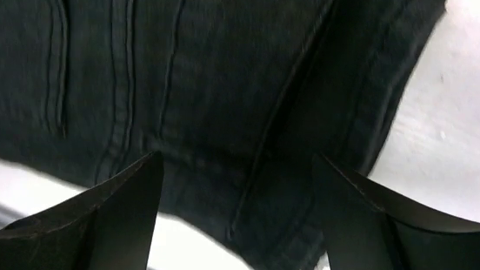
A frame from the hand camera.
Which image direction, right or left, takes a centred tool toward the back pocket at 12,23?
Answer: left
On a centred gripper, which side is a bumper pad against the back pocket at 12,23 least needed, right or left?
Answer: right
